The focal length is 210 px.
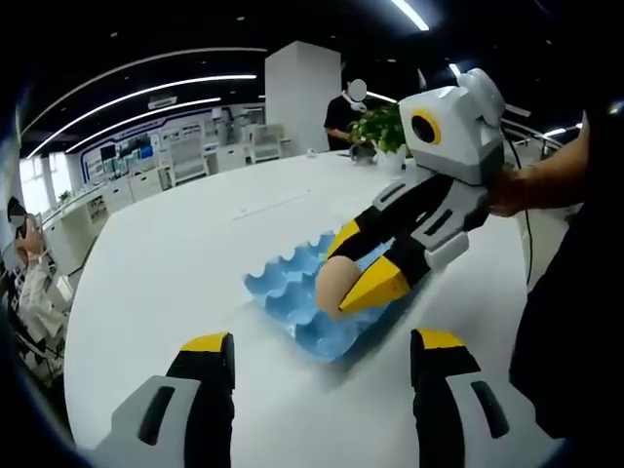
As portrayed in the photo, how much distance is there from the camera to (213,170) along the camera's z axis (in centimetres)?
237.3

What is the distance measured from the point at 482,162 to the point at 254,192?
0.608 m

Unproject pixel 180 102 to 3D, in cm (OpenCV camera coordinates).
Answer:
(-412.1, -400.1, 414.0)

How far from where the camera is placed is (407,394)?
133mm

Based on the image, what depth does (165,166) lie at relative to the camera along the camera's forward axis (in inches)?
72.81

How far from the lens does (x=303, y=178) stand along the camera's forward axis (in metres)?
0.731

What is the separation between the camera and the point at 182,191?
2.357 feet

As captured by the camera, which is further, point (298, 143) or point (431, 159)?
point (298, 143)

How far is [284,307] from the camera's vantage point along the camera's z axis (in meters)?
0.207

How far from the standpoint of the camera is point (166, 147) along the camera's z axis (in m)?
1.736

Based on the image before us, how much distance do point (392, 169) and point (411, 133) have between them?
32.04 inches

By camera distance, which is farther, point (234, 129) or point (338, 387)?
point (234, 129)

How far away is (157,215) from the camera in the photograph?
1.663ft

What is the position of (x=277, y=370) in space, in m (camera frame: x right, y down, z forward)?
(-0.039, 0.126, 0.163)

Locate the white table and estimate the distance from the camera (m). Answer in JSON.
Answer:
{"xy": [175, 245], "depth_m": 0.357}

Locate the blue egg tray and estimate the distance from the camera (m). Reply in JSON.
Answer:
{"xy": [302, 312], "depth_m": 0.203}

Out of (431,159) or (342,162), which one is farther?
(342,162)

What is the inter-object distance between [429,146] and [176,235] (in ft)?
1.605

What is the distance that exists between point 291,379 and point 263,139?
2888 mm
